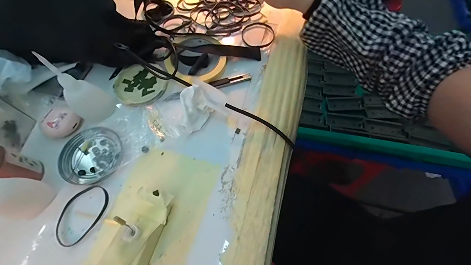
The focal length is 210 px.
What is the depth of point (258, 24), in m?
0.383
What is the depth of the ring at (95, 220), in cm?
25.4
